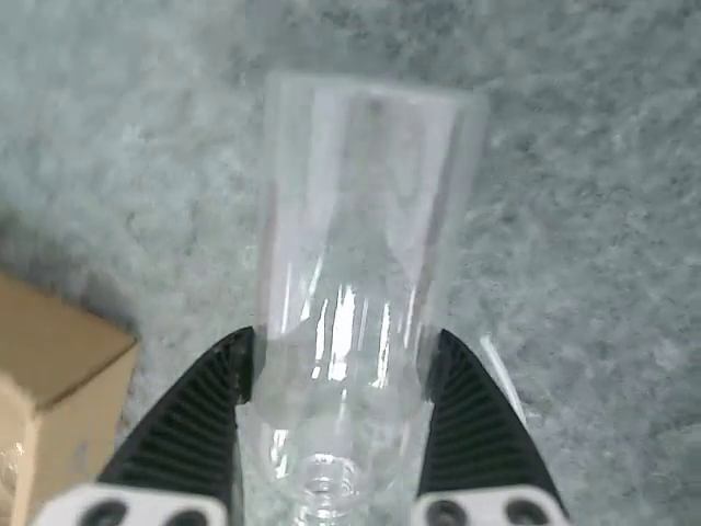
(1) From the camera, how far is the point at (x=340, y=30)? Round it.
Solution: 15 centimetres
(2) Which is at a greater distance from the camera, the point at (x=679, y=44) or the point at (x=182, y=172)?
Solution: the point at (x=182, y=172)
(3) Let me know the depth of the point at (x=100, y=393). Round it.
Solution: 19 centimetres
(4) Pick the nearer of the point at (x=113, y=43) and the point at (x=117, y=249).
Solution: the point at (x=113, y=43)
